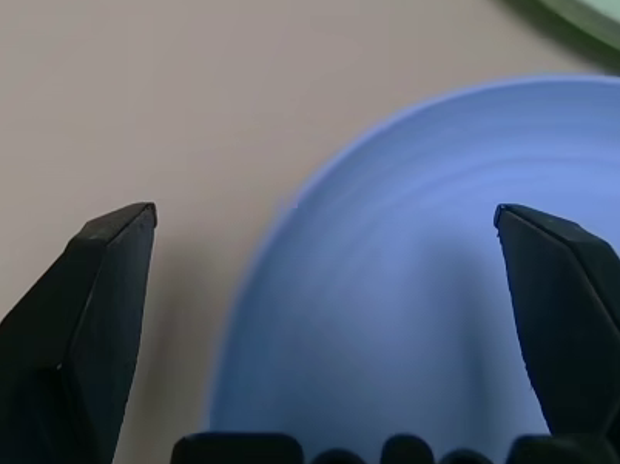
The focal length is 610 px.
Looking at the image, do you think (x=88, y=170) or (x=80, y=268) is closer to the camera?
(x=80, y=268)

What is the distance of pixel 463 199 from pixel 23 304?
11.9 centimetres

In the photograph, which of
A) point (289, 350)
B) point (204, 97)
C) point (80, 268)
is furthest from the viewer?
point (204, 97)

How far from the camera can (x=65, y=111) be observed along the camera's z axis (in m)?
0.183

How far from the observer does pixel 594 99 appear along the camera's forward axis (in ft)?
0.547

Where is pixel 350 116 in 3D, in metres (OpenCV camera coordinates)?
(0.013, -0.036, 0.188)

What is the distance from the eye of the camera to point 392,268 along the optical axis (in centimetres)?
16.2

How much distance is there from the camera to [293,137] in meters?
0.184

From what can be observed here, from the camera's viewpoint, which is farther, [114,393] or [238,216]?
[238,216]

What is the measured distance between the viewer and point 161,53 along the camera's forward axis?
7.66 inches

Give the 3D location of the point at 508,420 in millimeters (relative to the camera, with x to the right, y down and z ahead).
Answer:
(48, 46, 153)

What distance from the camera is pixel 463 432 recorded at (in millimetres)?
151

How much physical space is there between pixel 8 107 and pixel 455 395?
0.509ft

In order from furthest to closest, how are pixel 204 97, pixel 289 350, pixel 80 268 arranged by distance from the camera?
pixel 204 97 > pixel 289 350 > pixel 80 268

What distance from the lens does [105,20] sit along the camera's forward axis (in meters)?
0.199

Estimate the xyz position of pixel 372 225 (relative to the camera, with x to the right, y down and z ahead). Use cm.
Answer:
(1.7, -0.2, 16.3)

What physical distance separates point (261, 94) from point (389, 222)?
61mm

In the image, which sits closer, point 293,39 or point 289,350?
point 289,350

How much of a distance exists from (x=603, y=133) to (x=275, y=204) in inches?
3.72

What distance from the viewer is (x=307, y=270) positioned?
0.159 meters

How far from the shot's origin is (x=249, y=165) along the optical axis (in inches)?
7.06

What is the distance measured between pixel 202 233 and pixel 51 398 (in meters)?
0.092

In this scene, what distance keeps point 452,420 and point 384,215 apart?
0.054 metres
